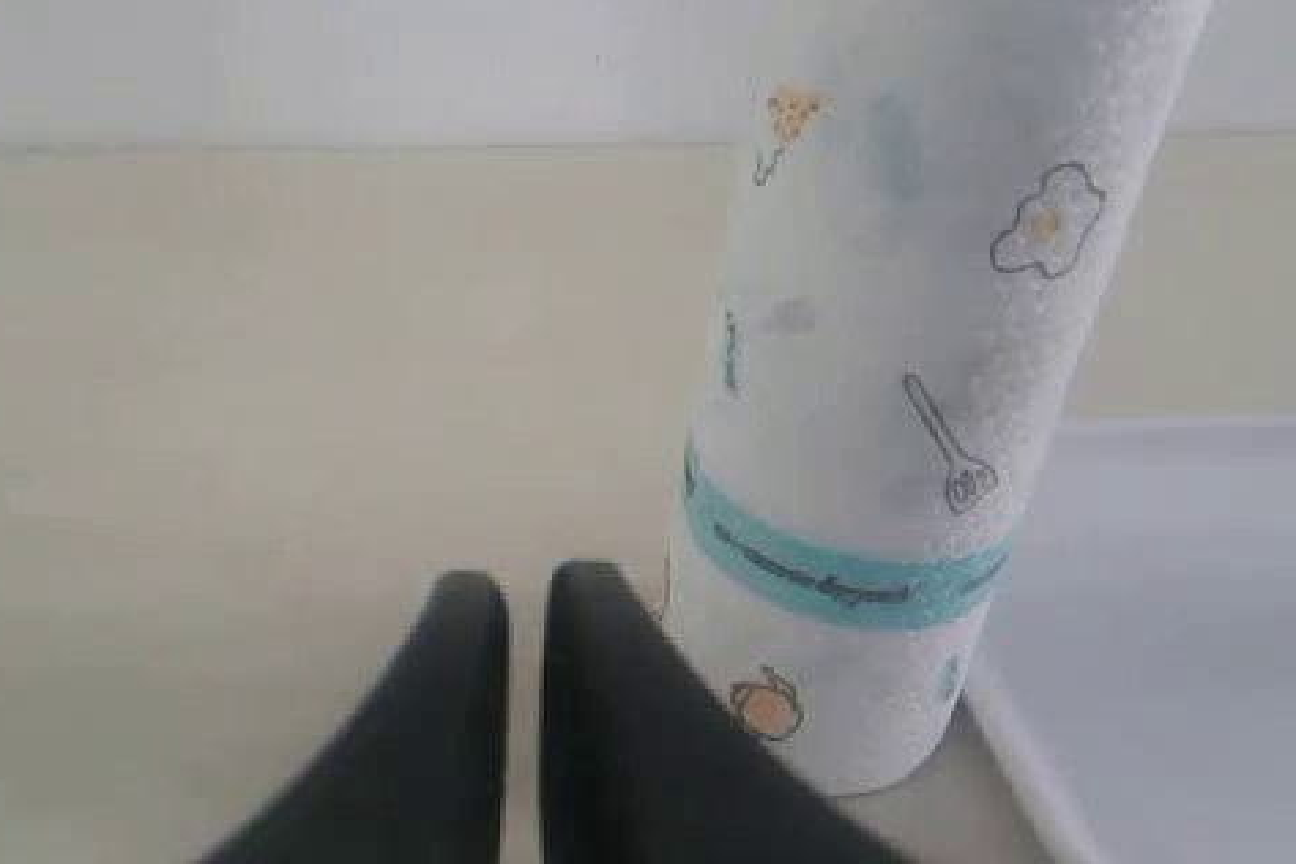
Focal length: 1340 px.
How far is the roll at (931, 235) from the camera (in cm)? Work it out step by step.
Actual size ≈ 7.5 cm
Edge pixels: (747, 168), (1101, 298)
Apparent size = √((1101 − 747)² + (298 − 168)²) = 377 px
Depth = focal length × actual size / apparent size = 1340 × 7.5 / 377 = 26.7 cm
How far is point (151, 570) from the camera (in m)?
0.408
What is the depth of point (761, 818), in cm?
7.5
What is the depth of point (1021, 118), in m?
0.241
